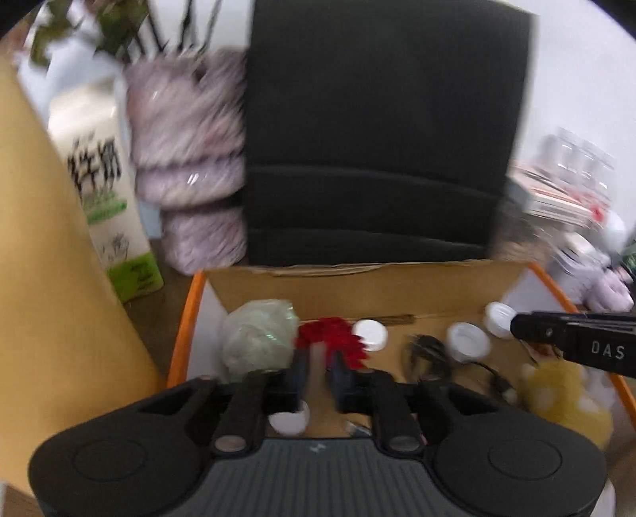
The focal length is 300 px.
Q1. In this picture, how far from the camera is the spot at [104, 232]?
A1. 22.2 centimetres

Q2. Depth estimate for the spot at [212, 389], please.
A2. 8.6 centimetres

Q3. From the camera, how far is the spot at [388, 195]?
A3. 25.6 centimetres

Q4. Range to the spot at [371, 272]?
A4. 23.3 centimetres

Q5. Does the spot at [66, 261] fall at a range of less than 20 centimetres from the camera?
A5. yes

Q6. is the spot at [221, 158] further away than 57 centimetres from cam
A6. no

